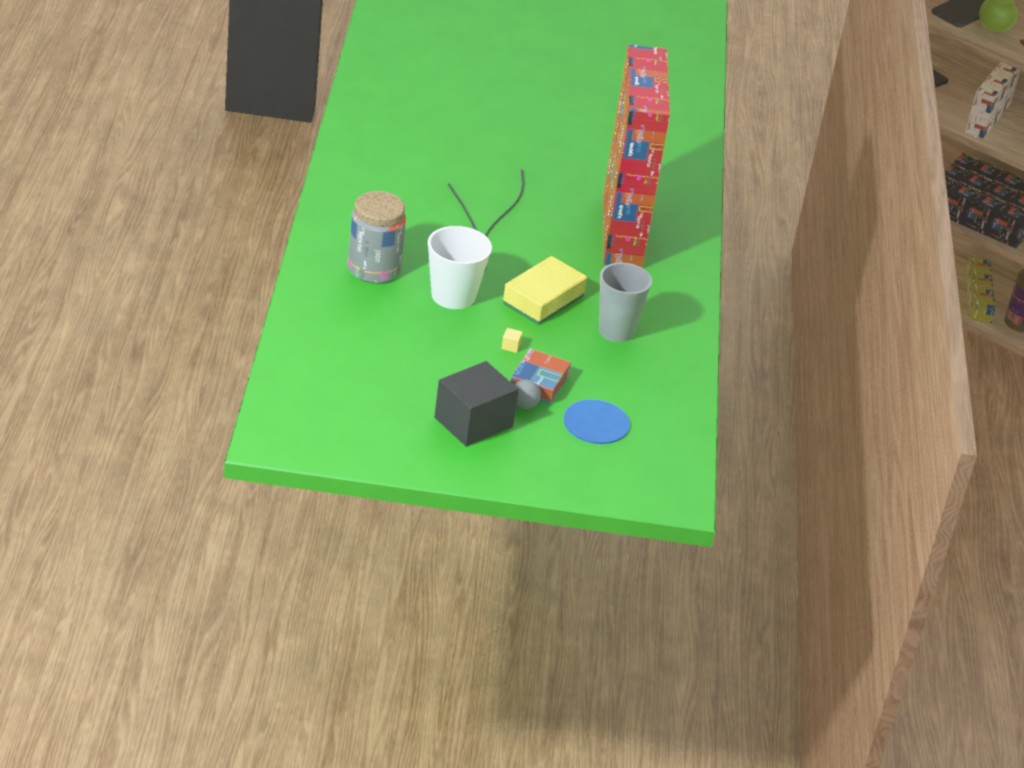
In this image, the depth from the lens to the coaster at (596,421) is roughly 3.13m.
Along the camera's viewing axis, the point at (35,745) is 3.66m out.
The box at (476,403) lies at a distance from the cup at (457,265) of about 0.28m.
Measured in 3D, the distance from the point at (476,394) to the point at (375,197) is 0.40m.
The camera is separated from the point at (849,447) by 3.77m.
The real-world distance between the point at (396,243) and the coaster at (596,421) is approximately 0.41m.
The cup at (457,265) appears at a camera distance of 3.24m.
